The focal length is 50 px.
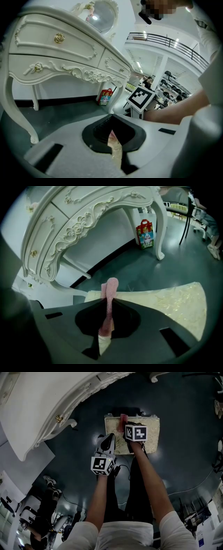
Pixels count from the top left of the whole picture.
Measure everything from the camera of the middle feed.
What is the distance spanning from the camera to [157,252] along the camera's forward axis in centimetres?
39.3

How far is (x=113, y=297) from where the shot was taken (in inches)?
3.88

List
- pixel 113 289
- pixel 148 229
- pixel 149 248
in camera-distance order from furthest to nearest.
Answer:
pixel 149 248 → pixel 148 229 → pixel 113 289

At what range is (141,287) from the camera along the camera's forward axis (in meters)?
0.454

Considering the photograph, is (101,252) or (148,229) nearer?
(148,229)

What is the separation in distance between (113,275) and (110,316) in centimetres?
58.3

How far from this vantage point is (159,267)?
42.5 cm

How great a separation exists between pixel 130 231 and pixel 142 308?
788 millimetres

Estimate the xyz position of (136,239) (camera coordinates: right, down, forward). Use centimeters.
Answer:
(34.0, -44.8, 59.7)

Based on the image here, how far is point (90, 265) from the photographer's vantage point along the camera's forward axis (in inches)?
30.30

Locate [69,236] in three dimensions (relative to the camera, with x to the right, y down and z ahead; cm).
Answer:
(-15.6, -13.8, 14.1)

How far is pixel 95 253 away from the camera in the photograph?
666 mm

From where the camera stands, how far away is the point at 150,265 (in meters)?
0.482

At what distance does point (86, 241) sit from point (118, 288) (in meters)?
0.641

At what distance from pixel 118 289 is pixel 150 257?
0.525m

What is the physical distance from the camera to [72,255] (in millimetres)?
558

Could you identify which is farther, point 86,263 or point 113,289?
point 86,263
